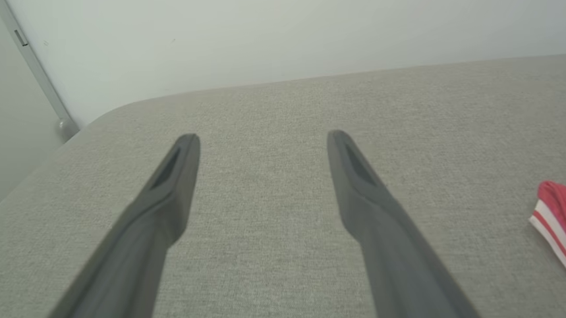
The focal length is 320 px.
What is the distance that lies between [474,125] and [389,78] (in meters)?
0.156

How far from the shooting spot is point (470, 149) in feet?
0.916

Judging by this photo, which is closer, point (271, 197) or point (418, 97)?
point (271, 197)

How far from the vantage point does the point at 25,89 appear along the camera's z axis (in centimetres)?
69.1

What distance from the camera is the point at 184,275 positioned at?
0.767ft

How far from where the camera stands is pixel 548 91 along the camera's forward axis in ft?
1.085

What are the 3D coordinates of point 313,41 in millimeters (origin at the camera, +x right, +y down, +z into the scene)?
(62, -236, 619)

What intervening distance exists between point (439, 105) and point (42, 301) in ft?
1.296

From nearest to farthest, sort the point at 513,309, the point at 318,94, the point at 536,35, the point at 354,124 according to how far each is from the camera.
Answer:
the point at 513,309 → the point at 354,124 → the point at 318,94 → the point at 536,35

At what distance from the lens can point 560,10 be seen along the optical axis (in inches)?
20.95

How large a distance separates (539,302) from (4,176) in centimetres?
86.5

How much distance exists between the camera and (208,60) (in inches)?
26.48

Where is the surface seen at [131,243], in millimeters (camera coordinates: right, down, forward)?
(-34, 19, 73)

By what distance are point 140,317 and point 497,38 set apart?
715 mm

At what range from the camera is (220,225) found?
0.262 meters

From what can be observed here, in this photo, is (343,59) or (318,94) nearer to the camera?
(318,94)

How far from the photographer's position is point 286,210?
0.861ft

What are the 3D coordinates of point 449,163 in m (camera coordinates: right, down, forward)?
(0.140, 0.004, 0.271)

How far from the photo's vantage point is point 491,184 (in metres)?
0.248

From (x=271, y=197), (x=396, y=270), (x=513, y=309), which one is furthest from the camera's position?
(x=271, y=197)

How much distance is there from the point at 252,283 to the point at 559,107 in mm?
330

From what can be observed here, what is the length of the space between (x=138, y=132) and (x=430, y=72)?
0.401 m

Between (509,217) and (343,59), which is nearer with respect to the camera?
(509,217)
